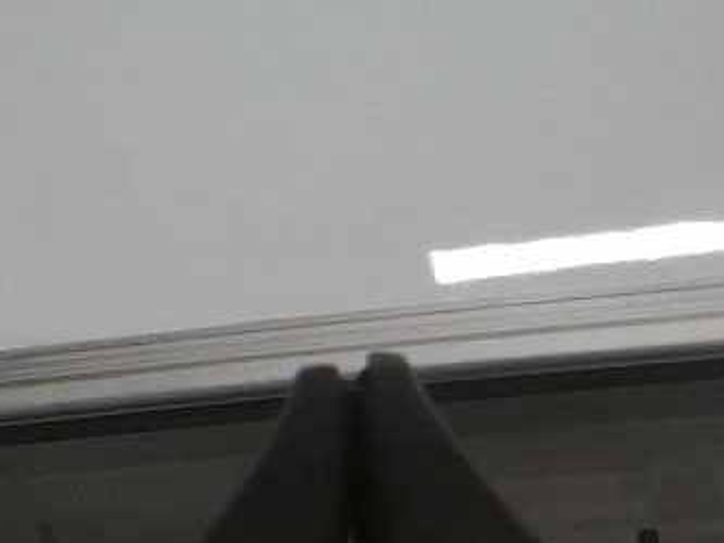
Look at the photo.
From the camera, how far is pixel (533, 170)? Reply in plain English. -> Pixel (533, 170) has a depth from the camera of 296 mm.
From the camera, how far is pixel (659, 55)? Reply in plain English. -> Pixel (659, 55) has a depth from the camera of 290 mm.
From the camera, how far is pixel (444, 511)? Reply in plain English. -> Pixel (444, 511) has a depth from the camera of 85 mm.
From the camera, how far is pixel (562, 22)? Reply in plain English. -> Pixel (562, 22) has a depth from the camera of 294 mm.
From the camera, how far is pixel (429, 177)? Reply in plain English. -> Pixel (429, 177) has a depth from the camera of 301 mm.
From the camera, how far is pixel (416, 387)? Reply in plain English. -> Pixel (416, 387) has a depth from the camera of 107 mm.
